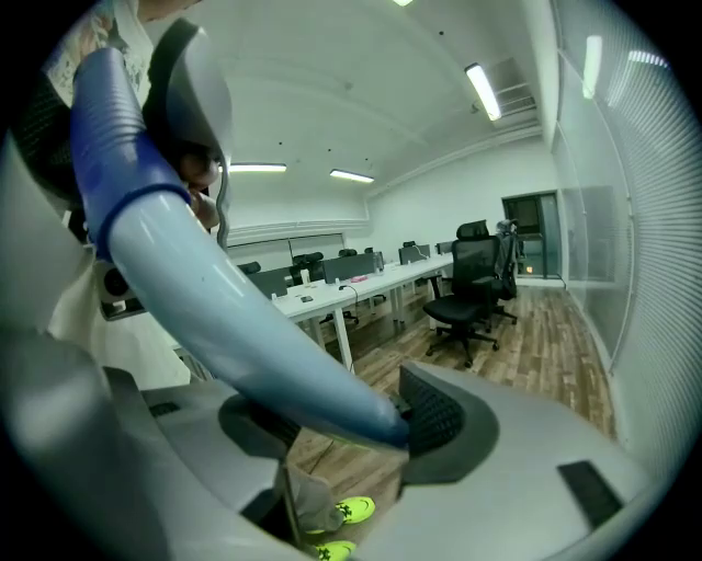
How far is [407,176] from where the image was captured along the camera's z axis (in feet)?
12.720

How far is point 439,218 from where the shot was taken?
3742mm

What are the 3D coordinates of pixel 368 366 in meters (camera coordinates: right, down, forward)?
(0.134, 0.842, 1.519)

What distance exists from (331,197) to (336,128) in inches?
85.78

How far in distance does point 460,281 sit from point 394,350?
1014 millimetres

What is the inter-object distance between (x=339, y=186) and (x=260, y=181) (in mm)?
2311

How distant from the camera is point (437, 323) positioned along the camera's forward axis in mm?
1895

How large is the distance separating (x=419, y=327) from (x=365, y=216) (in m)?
4.395

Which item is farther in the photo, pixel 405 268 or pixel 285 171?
pixel 285 171

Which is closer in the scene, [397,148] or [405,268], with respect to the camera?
[405,268]

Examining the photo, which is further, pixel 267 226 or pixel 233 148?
pixel 267 226

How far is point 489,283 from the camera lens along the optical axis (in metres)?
1.052

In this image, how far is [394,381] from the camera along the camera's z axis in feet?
4.102

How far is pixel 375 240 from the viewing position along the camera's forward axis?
5.544m

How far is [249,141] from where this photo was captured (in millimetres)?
2293

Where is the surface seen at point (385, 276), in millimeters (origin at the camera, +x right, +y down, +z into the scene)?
(320, -47, 1670)

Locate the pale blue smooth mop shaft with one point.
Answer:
(219, 290)

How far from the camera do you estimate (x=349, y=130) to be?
2643 millimetres
